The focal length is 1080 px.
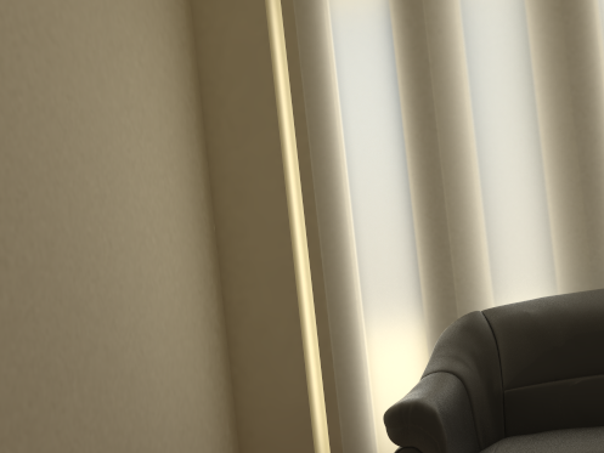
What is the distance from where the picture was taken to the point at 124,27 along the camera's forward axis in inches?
164

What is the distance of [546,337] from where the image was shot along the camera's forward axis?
3.94 m

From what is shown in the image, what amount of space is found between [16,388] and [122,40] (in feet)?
4.99

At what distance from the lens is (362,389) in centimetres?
456

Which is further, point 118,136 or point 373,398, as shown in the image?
point 373,398

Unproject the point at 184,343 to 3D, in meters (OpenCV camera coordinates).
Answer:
(-0.47, 0.47, 4.34)

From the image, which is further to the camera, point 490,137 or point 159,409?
point 490,137

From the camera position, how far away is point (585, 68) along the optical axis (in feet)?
14.0

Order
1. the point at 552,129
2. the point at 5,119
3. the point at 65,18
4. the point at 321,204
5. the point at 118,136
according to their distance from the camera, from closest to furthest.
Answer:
the point at 5,119 → the point at 65,18 → the point at 118,136 → the point at 552,129 → the point at 321,204

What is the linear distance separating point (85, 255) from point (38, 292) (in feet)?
1.10

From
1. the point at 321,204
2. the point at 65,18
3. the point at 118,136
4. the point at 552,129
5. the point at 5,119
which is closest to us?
the point at 5,119

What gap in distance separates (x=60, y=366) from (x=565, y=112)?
2.21 metres

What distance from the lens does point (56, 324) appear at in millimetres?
3445

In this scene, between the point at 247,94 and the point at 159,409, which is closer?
the point at 159,409

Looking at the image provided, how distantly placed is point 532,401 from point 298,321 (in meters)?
1.17

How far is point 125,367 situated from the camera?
12.6 ft

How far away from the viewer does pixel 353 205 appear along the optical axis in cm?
457

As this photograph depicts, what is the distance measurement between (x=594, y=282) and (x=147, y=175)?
71.4 inches

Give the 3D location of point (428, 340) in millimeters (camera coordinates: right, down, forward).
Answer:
(526, 476, 4471)

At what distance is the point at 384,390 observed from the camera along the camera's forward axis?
4.53m

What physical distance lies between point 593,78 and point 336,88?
3.48 feet

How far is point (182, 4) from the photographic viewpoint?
15.5 feet

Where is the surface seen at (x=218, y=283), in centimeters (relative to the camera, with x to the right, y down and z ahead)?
(-37, 25, 475)
